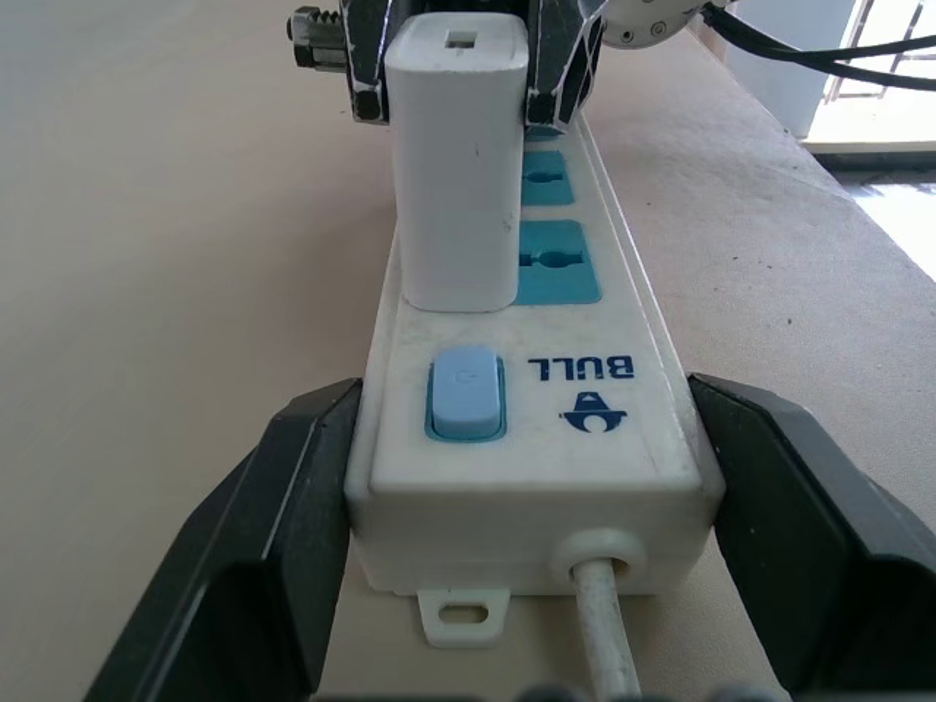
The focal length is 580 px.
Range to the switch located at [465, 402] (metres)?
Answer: 0.094 m
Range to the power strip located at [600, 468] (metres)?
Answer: 0.087 m
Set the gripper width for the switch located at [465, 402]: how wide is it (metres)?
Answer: 0.011 m
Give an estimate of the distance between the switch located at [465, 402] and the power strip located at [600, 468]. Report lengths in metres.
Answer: 0.023 m
